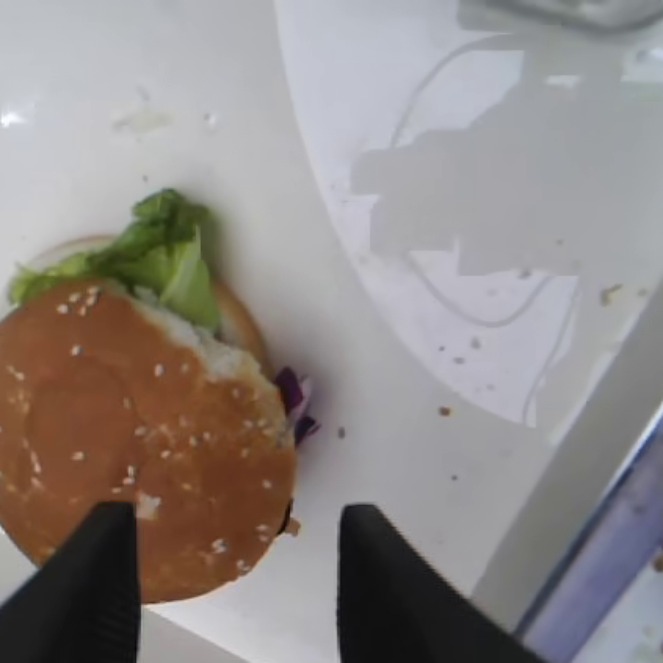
Q1. Hey, is the long cream-white metal-rimmed tray @ (452, 235) within 2 inches of your fingertips right now? (Y/N)
A1. N.

